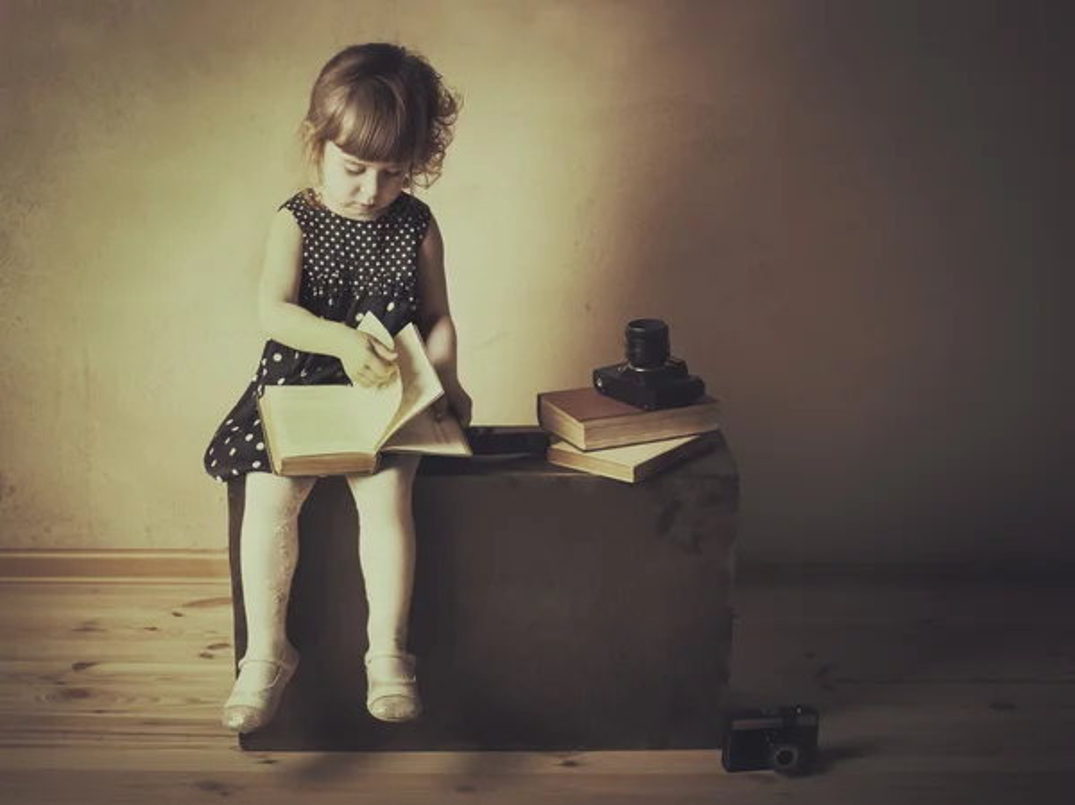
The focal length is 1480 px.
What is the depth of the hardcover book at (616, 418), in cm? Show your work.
Opposite edges: (539, 425), (717, 402)
True size ≈ 23.2 cm
Apparent size = √((717 - 539)² + (425 - 402)²) = 179 px
Distance from the camera = focal length × true size / apparent size = 1480 × 23.2 / 179 = 191.8 cm
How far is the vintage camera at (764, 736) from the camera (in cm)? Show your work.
Opposite edges: (723, 740), (817, 740)
True size ≈ 12.0 cm
Apparent size = 817 - 723 = 94 px
Distance from the camera = focal length × true size / apparent size = 1480 × 12.0 / 94 = 188.9 cm
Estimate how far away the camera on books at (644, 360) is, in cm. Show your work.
Opposite edges: (592, 384), (705, 384)
True size ≈ 14.6 cm
Apparent size = 705 - 592 = 113 px
Distance from the camera = focal length × true size / apparent size = 1480 × 14.6 / 113 = 191.2 cm
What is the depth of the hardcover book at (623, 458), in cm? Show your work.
Opposite edges: (547, 450), (719, 441)
True size ≈ 21.8 cm
Apparent size = √((719 - 547)² + (450 - 441)²) = 172 px
Distance from the camera = focal length × true size / apparent size = 1480 × 21.8 / 172 = 187.6 cm
